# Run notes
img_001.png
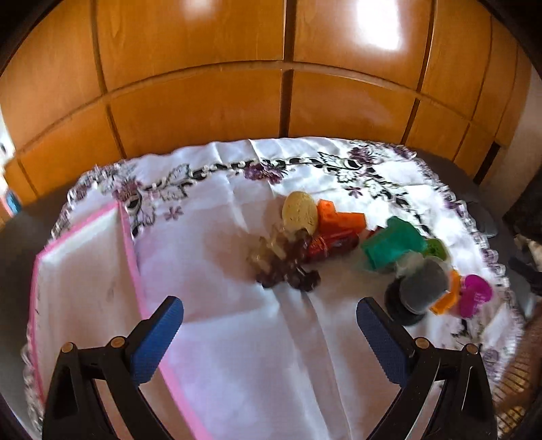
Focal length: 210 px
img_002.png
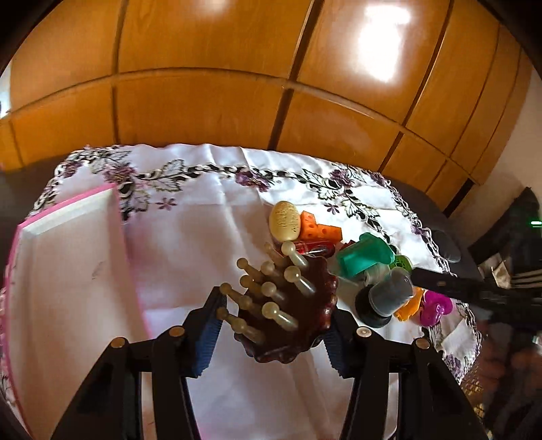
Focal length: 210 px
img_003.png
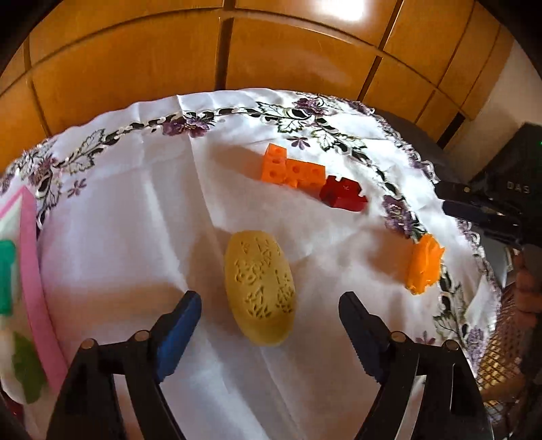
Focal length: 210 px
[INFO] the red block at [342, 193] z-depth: 19 cm.
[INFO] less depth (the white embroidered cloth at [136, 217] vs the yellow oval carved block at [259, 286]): The yellow oval carved block.
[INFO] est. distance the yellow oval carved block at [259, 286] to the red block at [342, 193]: 13 cm.
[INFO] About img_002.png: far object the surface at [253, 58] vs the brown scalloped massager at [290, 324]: The surface at [253, 58].
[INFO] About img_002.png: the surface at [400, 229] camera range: 38 cm.
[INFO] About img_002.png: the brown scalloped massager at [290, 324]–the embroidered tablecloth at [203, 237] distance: 18 cm.
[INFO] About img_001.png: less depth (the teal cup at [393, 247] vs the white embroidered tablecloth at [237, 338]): The white embroidered tablecloth.
